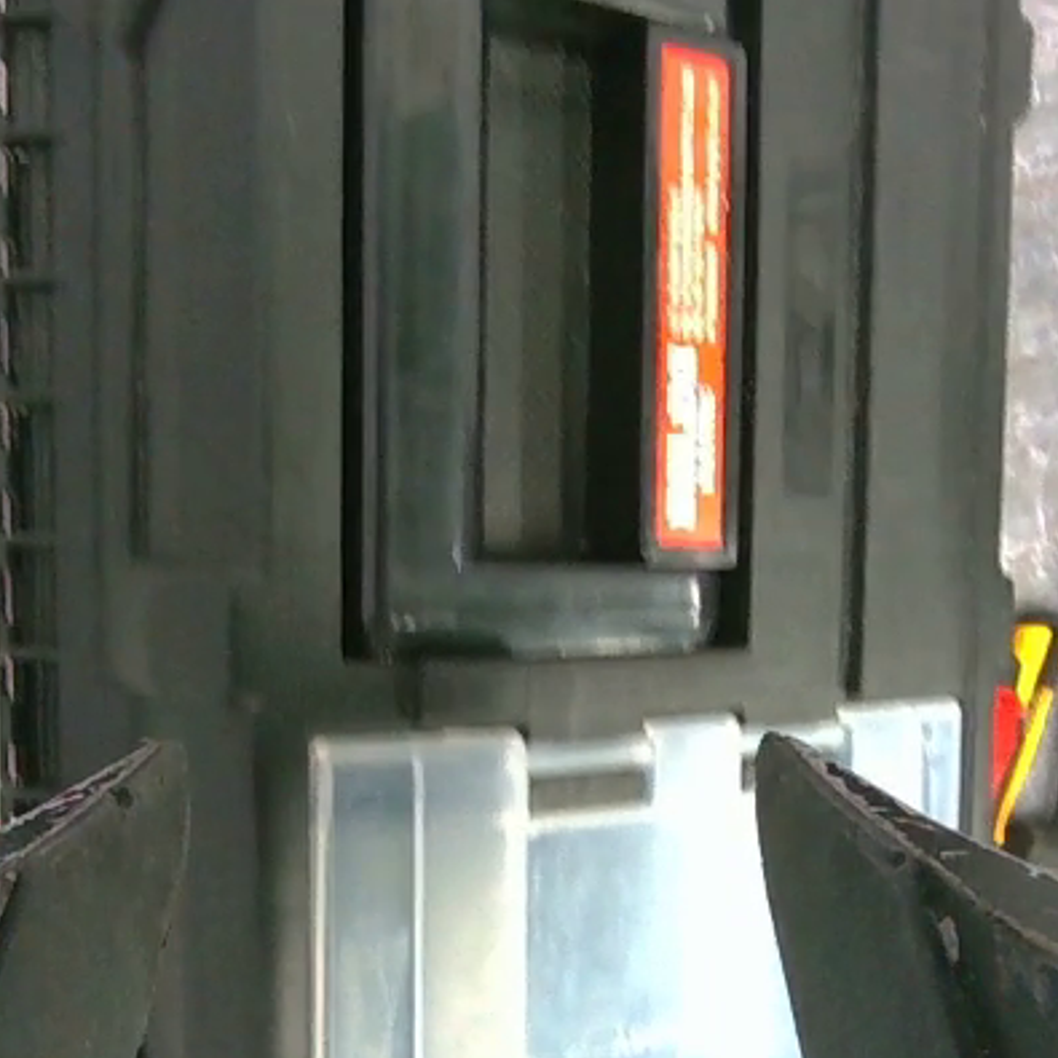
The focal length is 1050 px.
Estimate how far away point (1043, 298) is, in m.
0.526
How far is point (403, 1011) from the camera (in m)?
0.168
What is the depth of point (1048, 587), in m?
0.541
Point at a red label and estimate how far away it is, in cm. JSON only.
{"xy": [692, 76], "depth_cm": 18.4}
